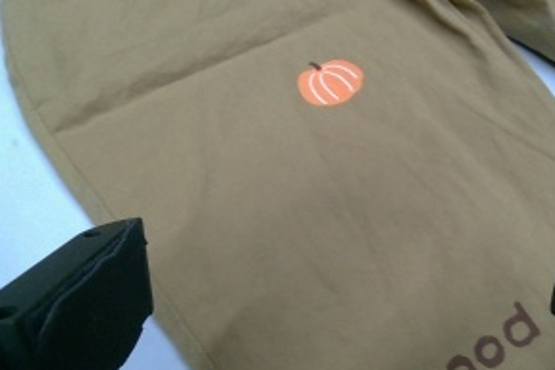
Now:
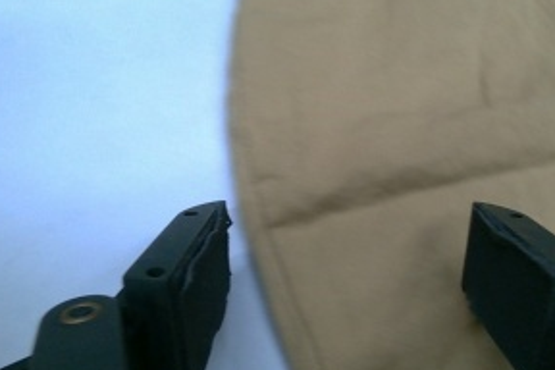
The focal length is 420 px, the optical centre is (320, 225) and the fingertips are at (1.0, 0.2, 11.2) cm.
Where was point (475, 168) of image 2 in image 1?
[195, 64]
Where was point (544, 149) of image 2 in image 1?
[241, 41]
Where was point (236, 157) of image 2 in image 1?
[20, 97]
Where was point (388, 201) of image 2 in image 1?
[138, 98]
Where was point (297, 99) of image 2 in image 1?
[61, 49]
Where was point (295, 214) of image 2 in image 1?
[70, 120]
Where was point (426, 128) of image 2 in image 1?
[161, 45]
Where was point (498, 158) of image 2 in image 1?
[211, 54]
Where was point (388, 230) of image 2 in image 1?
[143, 114]
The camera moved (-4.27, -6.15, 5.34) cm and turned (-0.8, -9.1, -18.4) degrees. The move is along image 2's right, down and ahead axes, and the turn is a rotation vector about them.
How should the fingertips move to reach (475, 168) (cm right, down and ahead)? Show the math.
Same point in image 1: (195, 64)
Lens distortion: small
With the camera's turn undone = (195, 64) rotated by (0.8, 9.1, 18.4) degrees = (320, 41)
Shift in x = 320 - 475 = -155 px
Pixels from centre = 320 - 320 = 0 px
Depth = (focal length * move right - pixels from centre * move ahead) / shift = (420 * (-4.27) - 0 * 5.34) / (-155) = (-1793.4 - 0) / (-155) = -1793.4 / (-155) = 11.6 cm
Right of the camera = (x - centre x) * depth / focal length = (475 - 320) * 11.6 / 420 = 4.3 cm
Down from the camera = (y - centre y) * depth / focal length = (168 - 225) * 11.6 / 420 = -1.6 cm
Offset = (right, down, depth) - fingertips = (4.3, -1.6, 11.6) - (1.0, 0.2, 11.2) = (3.3, -1.8, 0.4) cm
Is that point where the fingertips would close? maybe
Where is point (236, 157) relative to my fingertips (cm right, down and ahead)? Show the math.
Same point in image 1: (20, 97)
Lens distortion: small
With the camera's turn undone = (20, 97) rotated by (0.8, 9.1, 18.4) degrees = (159, 30)
Shift in y = 30 - 157 = -127 px
Pixels from centre = 30 - 225 = -195 px
Depth = (focal length * move down - pixels from centre * move ahead) / shift = (420 * (-6.15) - (-195) * 5.34) / (-127) = (-2583 - (-1041.3)) / (-127) = -1541.7 / (-127) = 12.1 cm
Right of the camera = (x - centre x) * depth / focal length = (236 - 320) * 12.1 / 420 = -2.4 cm
Down from the camera = (y - centre y) * depth / focal length = (157 - 225) * 12.1 / 420 = -2.0 cm
Offset = (right, down, depth) - fingertips = (-2.4, -2.0, 12.1) - (1.0, 0.2, 11.2) = (-3.4, -2.2, 0.9) cm
Is that point where the fingertips would close? no
